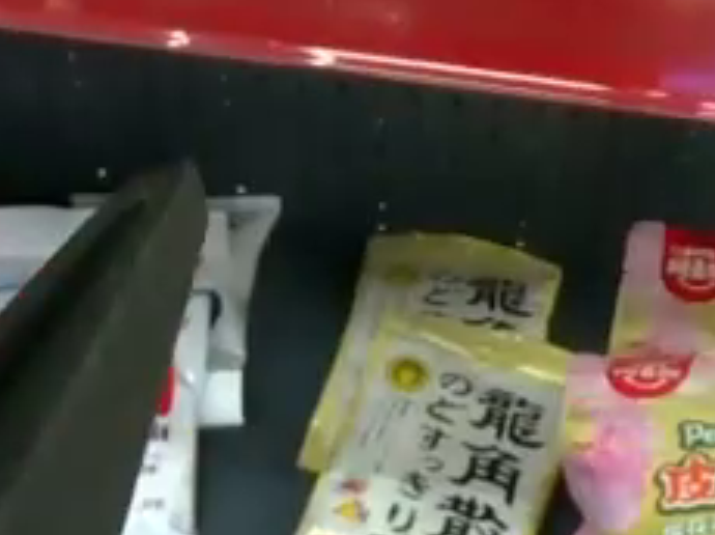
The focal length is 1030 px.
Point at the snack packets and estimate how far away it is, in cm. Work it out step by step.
Pixel: (452, 433)
Opposite edges: (344, 444), (543, 507)
Span in pixels = √((543 - 344)² + (507 - 444)²) = 209 px
Physical span ≈ 11.9 cm
Distance = focal length × physical span / span in pixels = 1030 × 11.9 / 209 = 58.6 cm
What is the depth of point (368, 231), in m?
0.736
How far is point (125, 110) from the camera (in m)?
0.683
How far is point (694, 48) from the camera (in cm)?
23.0
